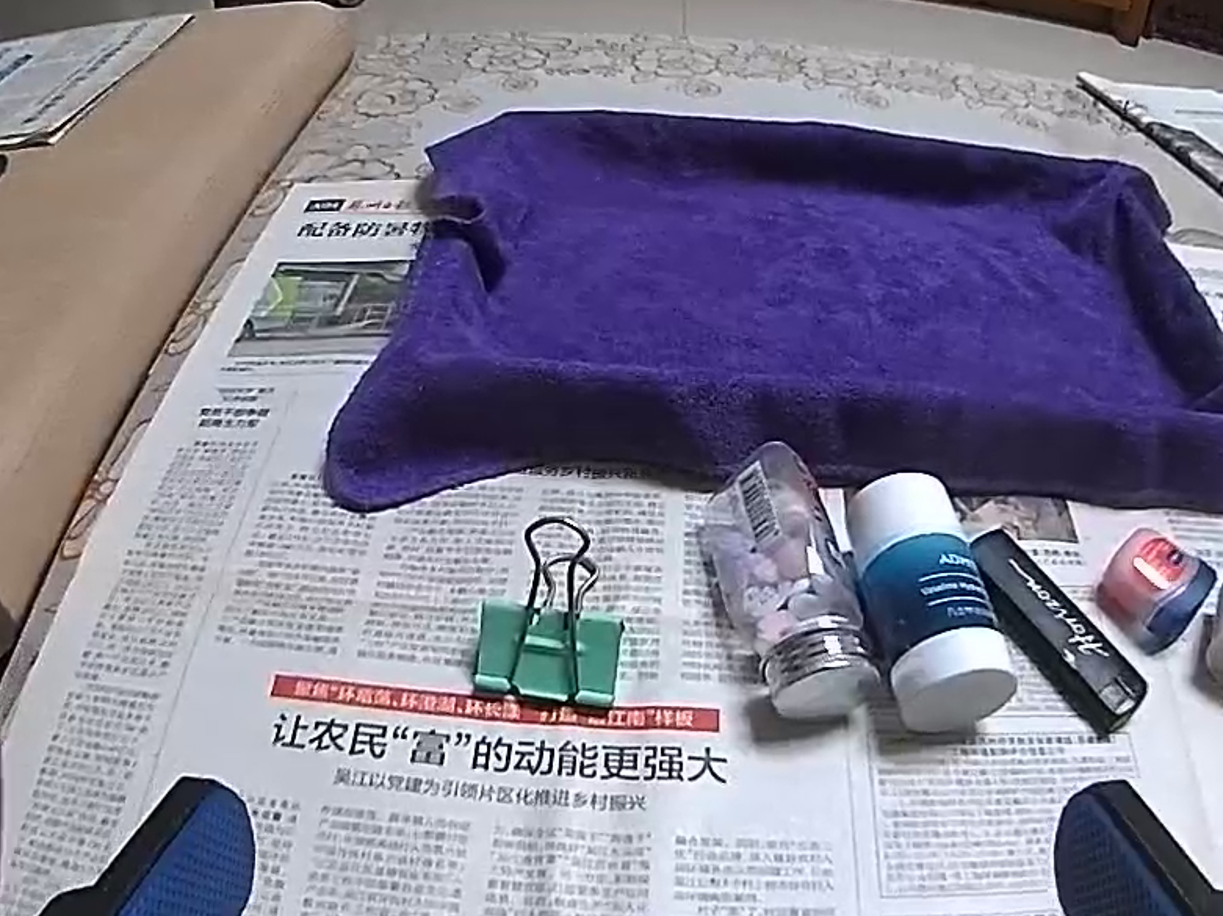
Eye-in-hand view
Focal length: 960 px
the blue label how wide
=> That'd be about 3.5 cm.
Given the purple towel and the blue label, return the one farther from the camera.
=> My answer is the purple towel.
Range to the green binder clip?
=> 28.1 cm from the camera.
